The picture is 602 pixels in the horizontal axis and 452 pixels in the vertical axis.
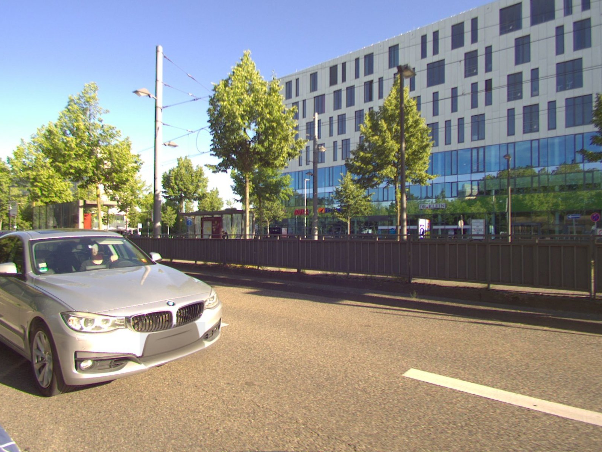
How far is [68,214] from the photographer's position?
60.7ft

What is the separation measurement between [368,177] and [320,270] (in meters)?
13.6

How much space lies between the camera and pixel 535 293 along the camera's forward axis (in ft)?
20.8

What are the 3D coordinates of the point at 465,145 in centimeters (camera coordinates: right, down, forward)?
(1784, -857, 4226)

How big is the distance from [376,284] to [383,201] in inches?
1619

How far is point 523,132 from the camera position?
39058mm

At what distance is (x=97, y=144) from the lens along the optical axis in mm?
16830

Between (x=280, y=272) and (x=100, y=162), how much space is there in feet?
39.2

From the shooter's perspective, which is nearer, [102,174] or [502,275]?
[502,275]

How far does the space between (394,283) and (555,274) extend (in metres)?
2.62

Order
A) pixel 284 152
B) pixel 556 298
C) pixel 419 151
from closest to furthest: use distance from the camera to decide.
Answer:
pixel 556 298, pixel 284 152, pixel 419 151

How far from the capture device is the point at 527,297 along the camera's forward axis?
638cm

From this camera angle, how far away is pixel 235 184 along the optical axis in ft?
83.9

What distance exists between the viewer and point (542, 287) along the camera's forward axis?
6734 mm

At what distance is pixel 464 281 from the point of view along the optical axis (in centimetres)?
743

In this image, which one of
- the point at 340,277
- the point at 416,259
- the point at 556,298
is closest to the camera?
the point at 556,298

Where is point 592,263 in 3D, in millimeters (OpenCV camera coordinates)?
(4416, 550, 6046)

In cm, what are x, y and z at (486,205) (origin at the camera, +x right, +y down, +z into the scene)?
(1942, -213, 4092)

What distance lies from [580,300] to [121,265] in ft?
22.2

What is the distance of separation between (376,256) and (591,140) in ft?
44.4

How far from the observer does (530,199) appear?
3855 cm

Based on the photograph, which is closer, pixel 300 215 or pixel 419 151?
pixel 419 151

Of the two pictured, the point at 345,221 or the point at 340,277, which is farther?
the point at 345,221
